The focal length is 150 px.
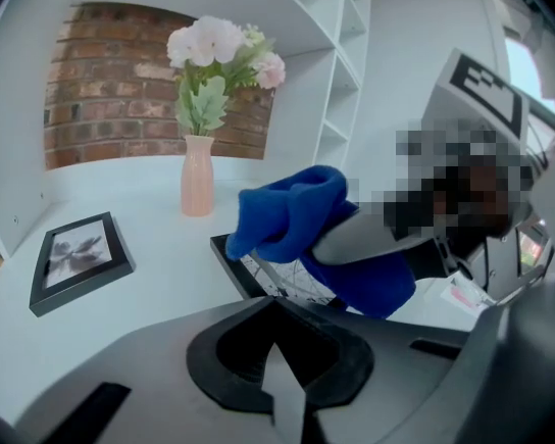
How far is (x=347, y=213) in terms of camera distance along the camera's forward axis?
0.094 metres

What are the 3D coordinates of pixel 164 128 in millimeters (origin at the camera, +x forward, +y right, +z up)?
(358, -338, 287)

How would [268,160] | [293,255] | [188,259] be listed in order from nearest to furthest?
[293,255], [188,259], [268,160]

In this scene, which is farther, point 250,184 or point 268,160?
point 268,160

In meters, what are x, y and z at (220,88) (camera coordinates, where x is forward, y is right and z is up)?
(0.124, -0.057, 0.139)

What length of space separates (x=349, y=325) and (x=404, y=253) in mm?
61

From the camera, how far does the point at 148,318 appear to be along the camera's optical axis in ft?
0.273

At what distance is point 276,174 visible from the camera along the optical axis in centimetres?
57.2

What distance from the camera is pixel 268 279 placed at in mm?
142

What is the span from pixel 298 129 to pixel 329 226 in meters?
0.492

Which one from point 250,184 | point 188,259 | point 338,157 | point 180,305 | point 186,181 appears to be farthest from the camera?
point 338,157

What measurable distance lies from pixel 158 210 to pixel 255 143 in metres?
0.538

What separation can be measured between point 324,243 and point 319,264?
0.059 feet

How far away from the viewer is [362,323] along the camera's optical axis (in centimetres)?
6.7

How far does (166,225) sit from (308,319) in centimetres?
22.6

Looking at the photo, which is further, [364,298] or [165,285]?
[165,285]

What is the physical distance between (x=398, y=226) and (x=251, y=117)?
2.222ft

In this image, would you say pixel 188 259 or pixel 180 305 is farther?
pixel 188 259

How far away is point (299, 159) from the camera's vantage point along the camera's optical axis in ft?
1.618

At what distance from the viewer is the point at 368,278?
0.283ft

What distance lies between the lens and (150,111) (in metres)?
0.305

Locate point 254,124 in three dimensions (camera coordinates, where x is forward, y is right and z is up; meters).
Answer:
(0.586, -0.094, 0.417)

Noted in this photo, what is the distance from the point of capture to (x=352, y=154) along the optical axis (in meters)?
0.699
